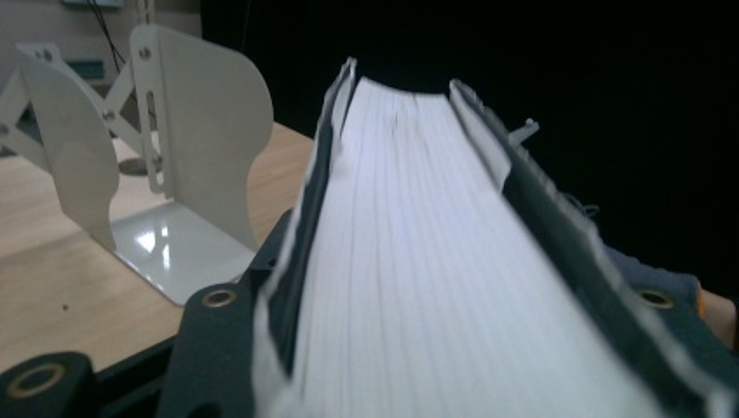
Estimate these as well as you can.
depth of point (166,183)
=> 38 cm
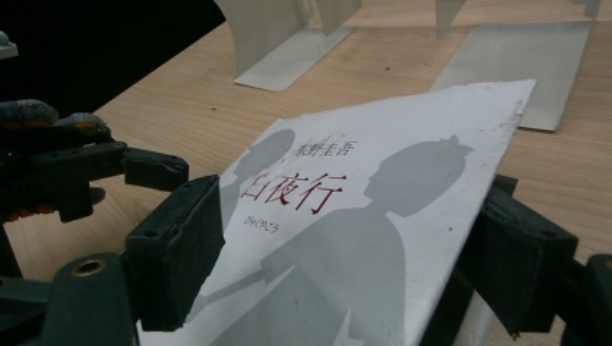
depth of point (230,81)
=> 38 cm
